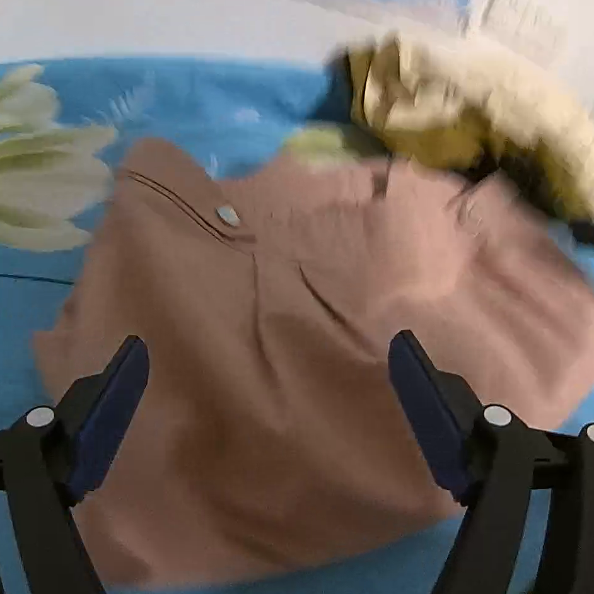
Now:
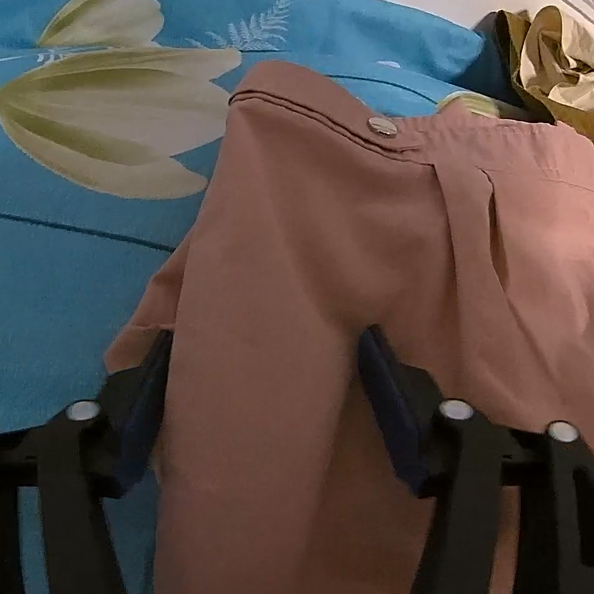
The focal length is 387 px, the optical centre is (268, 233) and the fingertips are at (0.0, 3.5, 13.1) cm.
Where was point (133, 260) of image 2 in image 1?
[48, 294]
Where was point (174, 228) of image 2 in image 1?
[73, 269]
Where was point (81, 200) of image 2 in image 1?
[9, 256]
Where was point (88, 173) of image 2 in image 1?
[13, 237]
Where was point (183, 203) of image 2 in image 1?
[78, 253]
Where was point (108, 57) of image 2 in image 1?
[21, 143]
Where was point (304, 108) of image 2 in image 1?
[166, 191]
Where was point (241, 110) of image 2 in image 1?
[119, 187]
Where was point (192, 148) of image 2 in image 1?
[83, 211]
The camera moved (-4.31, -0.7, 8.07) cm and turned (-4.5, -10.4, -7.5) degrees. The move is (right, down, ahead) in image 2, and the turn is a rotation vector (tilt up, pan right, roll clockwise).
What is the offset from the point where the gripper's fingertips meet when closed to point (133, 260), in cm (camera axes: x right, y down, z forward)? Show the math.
Match in image 1: (48, 294)
Lens distortion: too large to triangulate
Depth by eye ≈ 14.8 cm
Right of the camera ≈ -5.4 cm
Down from the camera ≈ 1.1 cm
From the fingertips = (right, down, depth) − fingertips = (-5.4, 1.1, 14.8) − (0.0, 3.5, 13.1) = (-5.4, -2.4, 1.7) cm
Between the fingers? no
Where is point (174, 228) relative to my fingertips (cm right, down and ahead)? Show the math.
Match in image 1: (73, 269)
Lens distortion: too large to triangulate
Depth by eye ≈ 16.1 cm
Right of the camera = (x − centre x) × depth ÷ focal length = (174 − 268) × 16.1 ÷ 387 = -3.9 cm
Down from the camera = (y − centre y) × depth ÷ focal length = (228 − 233) × 16.1 ÷ 387 = -0.2 cm
From the fingertips = (right, down, depth) − fingertips = (-3.9, -0.2, 16.1) − (0.0, 3.5, 13.1) = (-3.9, -3.7, 3.0) cm
Between the fingers? no
